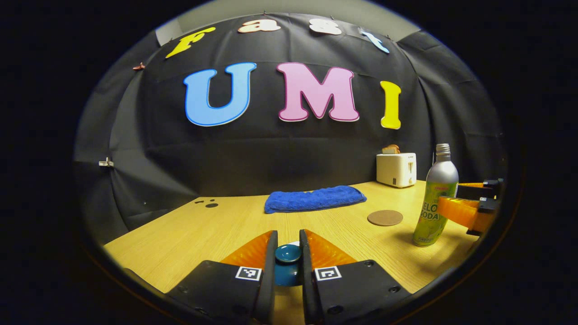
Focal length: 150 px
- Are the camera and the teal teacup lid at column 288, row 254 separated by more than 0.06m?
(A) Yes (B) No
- (A)
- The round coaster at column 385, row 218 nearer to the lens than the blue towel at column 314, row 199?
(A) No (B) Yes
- (B)
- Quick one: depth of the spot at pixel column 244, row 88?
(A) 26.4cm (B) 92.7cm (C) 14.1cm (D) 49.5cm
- (D)
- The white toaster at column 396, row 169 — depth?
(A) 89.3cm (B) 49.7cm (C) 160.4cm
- (B)
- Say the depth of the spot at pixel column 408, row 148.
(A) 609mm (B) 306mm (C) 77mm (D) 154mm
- (A)
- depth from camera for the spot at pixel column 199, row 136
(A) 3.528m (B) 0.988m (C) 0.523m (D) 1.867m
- (C)
